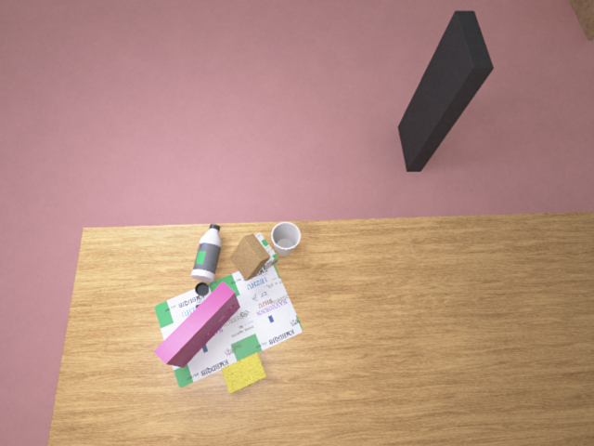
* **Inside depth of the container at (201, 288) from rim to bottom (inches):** 0.7
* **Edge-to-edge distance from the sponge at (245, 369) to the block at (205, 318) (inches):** 3.0
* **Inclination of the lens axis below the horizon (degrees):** 67
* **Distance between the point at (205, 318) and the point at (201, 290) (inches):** 8.2
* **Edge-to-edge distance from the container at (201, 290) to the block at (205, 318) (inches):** 2.0
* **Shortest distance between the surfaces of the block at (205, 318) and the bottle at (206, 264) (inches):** 2.3
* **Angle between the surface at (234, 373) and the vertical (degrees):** 90
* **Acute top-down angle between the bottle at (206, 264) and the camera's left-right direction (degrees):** 82
